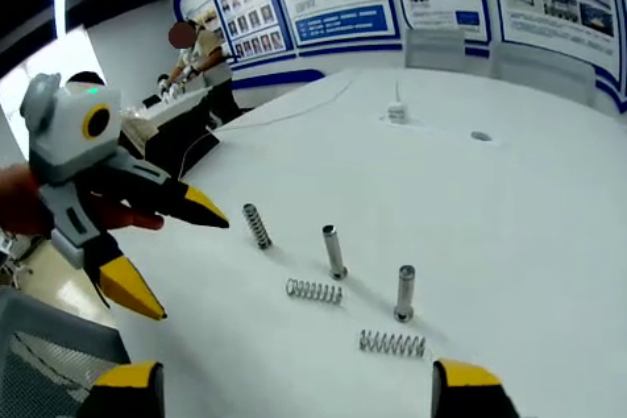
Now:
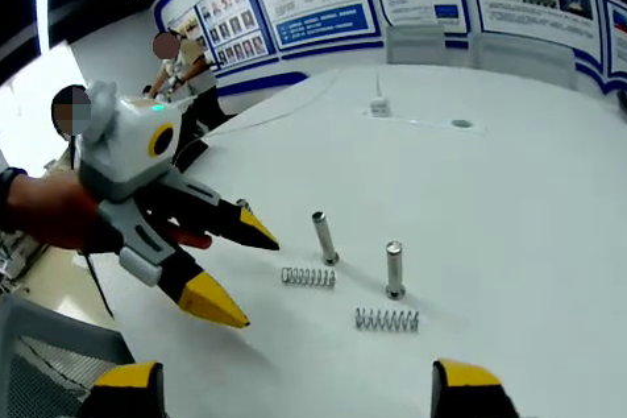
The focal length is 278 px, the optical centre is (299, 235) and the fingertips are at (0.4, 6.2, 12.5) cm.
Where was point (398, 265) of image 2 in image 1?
[409, 288]
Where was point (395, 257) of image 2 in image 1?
[407, 282]
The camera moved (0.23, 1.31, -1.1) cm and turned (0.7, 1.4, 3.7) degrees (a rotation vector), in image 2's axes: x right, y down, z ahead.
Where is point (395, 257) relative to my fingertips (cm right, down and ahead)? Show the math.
In image 1: (407, 282)
Lens distortion: small
Corrected for the turn = (407, 282) rotated by (-0.7, -1.4, -3.7) degrees = (402, 278)
Parallax in y = 278 - 257 = 21 px
Pixels from centre = 278 - 235 = 43 px
Depth = (focal length · move down - pixels from centre · move ahead) / parallax = (278 · 1.31 - 43 · (-1.1)) / 21 = (364.18 - (-47.3)) / 21 = 411.48 / 21 = 19.6 cm
Right of the camera ≈ 7.1 cm
Down from the camera ≈ 1.6 cm
Offset = (right, down, depth) - fingertips = (7.1, 1.6, 19.6) - (0.4, 6.2, 12.5) = (6.7, -4.6, 7.1) cm
Between the fingers? no
